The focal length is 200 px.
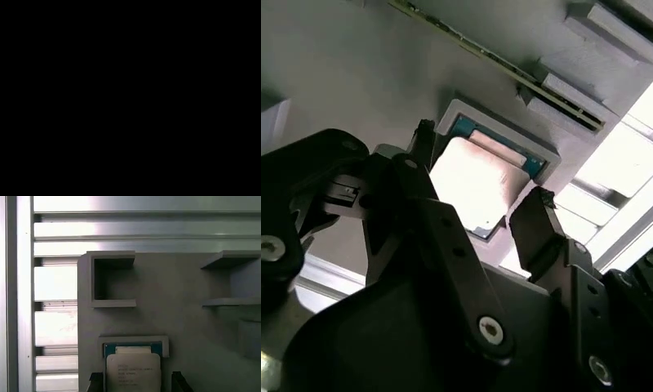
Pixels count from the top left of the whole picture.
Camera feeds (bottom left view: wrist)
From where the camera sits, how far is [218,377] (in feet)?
0.570

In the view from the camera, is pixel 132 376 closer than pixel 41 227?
Yes

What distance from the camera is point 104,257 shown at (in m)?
0.136

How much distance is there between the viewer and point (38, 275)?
17.7 cm

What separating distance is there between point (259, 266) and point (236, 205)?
80 millimetres

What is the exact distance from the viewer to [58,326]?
17.5cm

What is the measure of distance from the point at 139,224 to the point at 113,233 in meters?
0.025

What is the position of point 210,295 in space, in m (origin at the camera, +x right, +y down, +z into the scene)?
(0.071, 0.002, 0.178)

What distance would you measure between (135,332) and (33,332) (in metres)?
0.091

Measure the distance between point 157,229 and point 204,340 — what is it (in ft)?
0.357

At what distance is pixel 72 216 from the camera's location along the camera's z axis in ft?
0.601

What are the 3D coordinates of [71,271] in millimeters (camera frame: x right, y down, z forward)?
(-54, -20, 179)

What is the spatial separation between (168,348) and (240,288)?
0.078 meters

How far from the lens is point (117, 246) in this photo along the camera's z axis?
0.600ft

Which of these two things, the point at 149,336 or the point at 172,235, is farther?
the point at 172,235

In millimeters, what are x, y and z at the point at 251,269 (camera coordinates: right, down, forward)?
(91, -18, 151)

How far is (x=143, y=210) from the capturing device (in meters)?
0.186

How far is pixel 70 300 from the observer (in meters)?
0.178

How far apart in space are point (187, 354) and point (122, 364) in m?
0.059

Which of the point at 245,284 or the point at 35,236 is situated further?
the point at 35,236

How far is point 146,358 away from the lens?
0.515 feet
